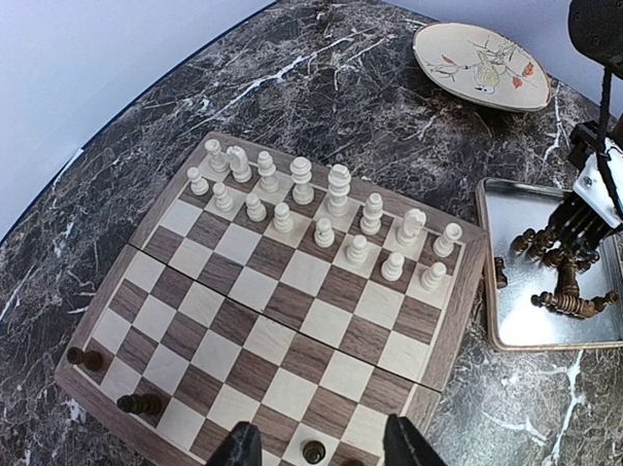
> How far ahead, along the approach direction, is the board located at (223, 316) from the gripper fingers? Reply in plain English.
Along the tool axis, the board sits beyond the tool tip by 0.153 m.
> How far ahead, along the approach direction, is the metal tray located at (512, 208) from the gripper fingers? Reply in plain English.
Along the tool axis, the metal tray sits beyond the tool tip by 0.245 m.
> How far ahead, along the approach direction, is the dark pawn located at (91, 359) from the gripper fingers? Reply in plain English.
Along the tool axis, the dark pawn located at (91, 359) sits beyond the tool tip by 0.113 m.
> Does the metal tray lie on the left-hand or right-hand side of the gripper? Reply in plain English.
Relative to my fingers, the metal tray is on my right.
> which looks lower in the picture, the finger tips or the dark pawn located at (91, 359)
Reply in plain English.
In the picture, the finger tips appear lower than the dark pawn located at (91, 359).
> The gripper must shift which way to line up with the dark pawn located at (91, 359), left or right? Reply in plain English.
Relative to the gripper, the dark pawn located at (91, 359) is on the left.
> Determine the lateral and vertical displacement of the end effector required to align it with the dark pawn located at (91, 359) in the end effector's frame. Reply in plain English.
To center the dark pawn located at (91, 359) on the tool axis, the gripper moves 0.180 m to the left and 0.087 m down.
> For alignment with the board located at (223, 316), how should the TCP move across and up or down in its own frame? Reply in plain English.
In the gripper's own frame, pointing the fingers straight at the board located at (223, 316) calls for a shift of 0.072 m to the left and 0.065 m down.
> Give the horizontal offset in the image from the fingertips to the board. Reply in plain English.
The sideways correction needed to align the end effector with the board is 0.072 m to the left.
